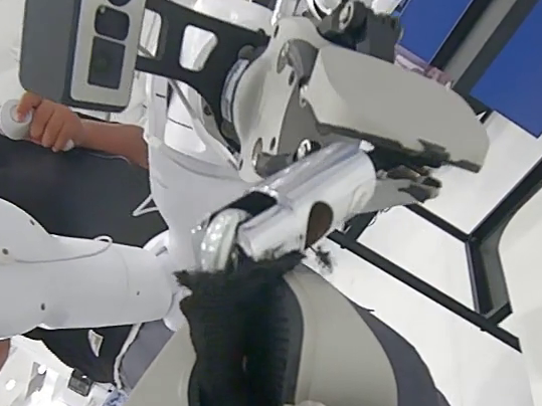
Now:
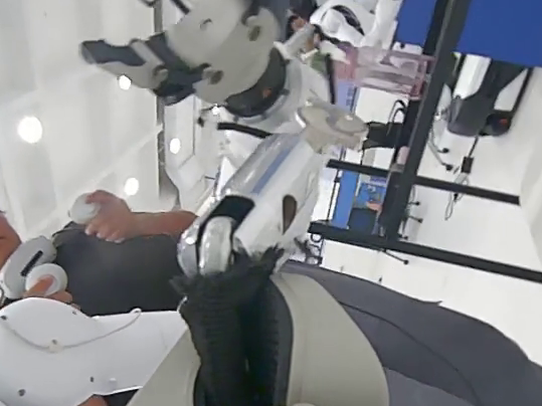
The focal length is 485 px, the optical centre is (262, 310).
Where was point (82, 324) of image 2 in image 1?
[40, 239]
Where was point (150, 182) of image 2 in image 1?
hidden
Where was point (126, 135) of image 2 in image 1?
hidden
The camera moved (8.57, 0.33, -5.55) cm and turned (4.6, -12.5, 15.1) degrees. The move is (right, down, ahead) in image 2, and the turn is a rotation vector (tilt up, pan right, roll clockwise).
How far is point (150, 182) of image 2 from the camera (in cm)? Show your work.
Same point in image 1: hidden, so can't triangulate
Depth ≈ 611.5 cm
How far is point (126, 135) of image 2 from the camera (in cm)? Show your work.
Same point in image 1: hidden, so can't triangulate
Depth ≈ 551.0 cm
